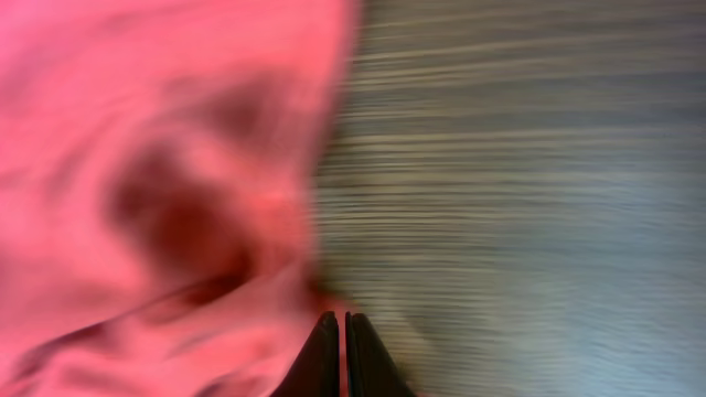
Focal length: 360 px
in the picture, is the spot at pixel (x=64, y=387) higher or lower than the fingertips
Lower.
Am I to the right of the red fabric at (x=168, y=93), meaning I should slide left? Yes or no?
Yes.
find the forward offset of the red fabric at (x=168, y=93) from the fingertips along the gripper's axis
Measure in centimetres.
5.4 centimetres.
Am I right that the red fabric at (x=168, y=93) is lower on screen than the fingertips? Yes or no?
No.
